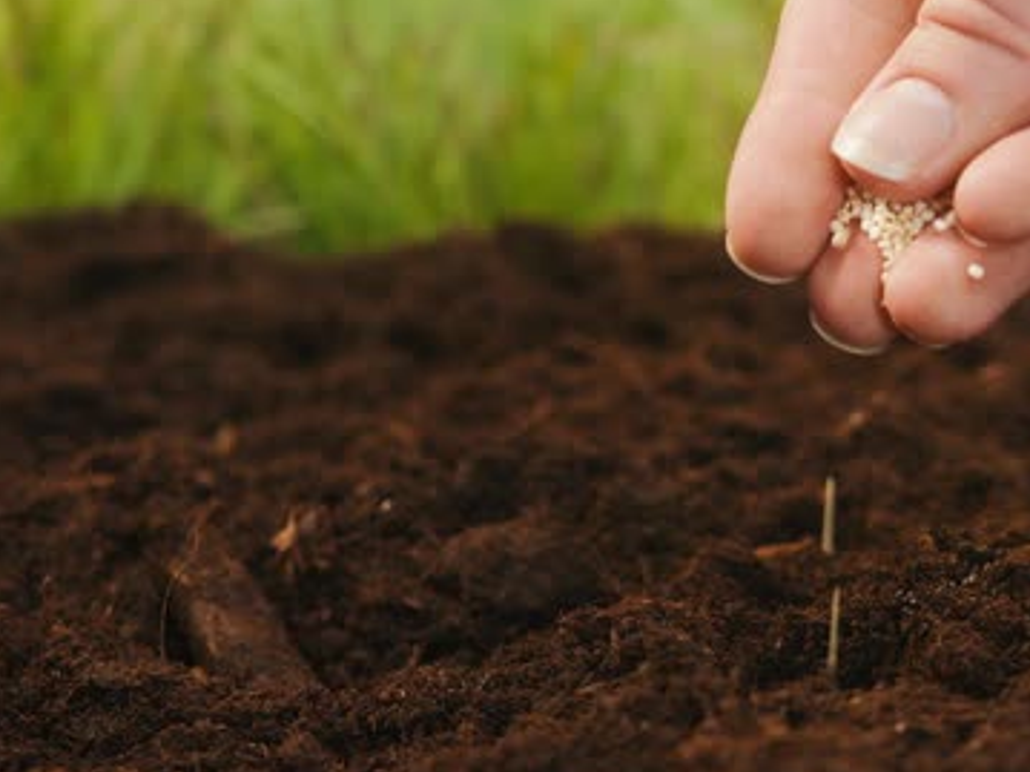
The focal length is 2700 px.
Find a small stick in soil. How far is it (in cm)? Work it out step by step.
Pixel: (230, 618)
Endpoints: (185, 552), (285, 687)
Apparent size = √((285 - 185)² + (687 - 552)²) = 168 px
Real size ≈ 2.3 cm
Distance from the camera = focal length × real size / apparent size = 2700 × 2.3 / 168 = 37.0 cm
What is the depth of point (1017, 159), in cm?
34.1
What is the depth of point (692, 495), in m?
0.405
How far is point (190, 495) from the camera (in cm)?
41.6
